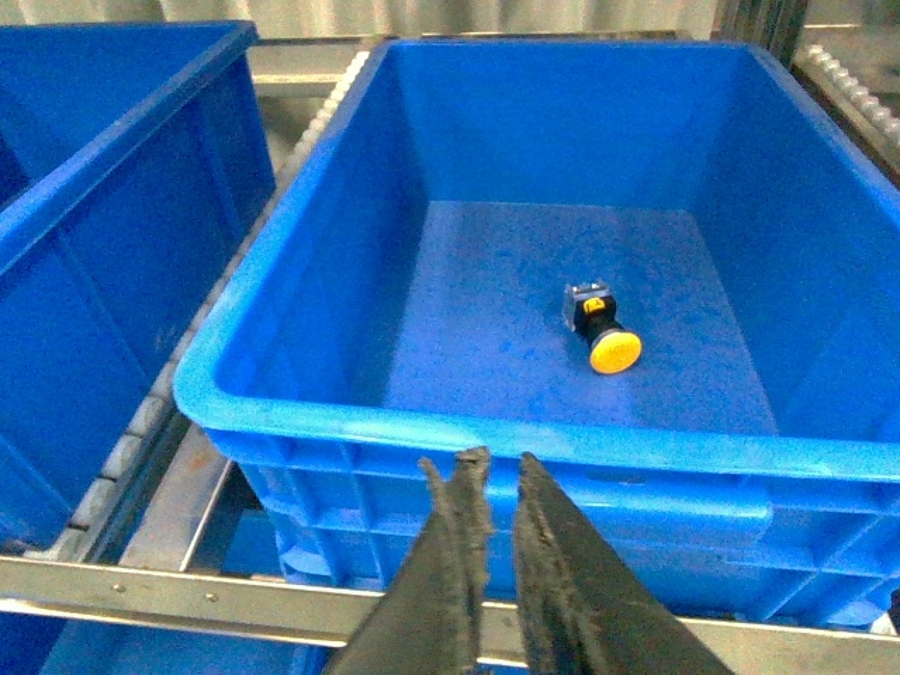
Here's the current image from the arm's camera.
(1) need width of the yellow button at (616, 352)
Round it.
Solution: Just about 4cm.
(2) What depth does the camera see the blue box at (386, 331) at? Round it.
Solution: I'd say 49cm.
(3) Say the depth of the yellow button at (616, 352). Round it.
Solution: Depth: 43cm.
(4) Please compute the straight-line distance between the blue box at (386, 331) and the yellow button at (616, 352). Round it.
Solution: approx 19cm
